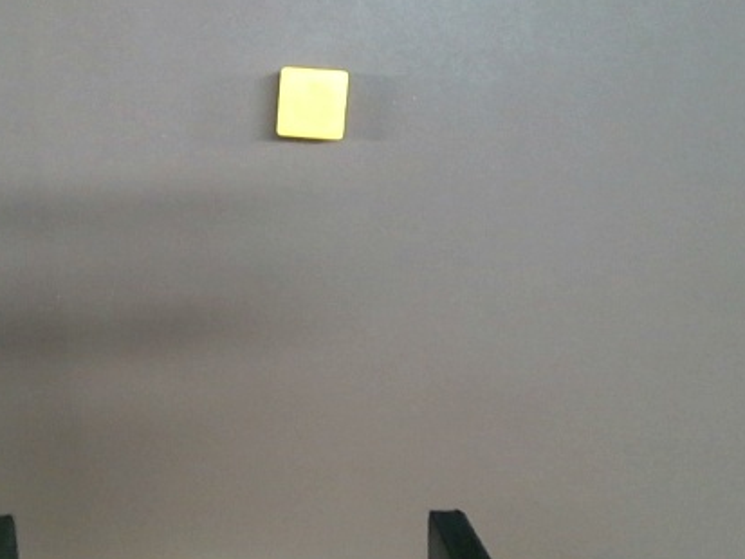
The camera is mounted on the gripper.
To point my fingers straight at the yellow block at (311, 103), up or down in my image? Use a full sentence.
For the fingers to point right at the yellow block at (311, 103), the wrist-cam view says move up.
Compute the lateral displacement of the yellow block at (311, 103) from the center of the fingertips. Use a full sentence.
The left/right gap between the gripper fingers and the yellow block at (311, 103) measures 0.046m to the right.
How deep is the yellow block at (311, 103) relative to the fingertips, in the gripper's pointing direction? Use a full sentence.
For the fingertips to be even with the yellow block at (311, 103), the arm must advance 0.379m.
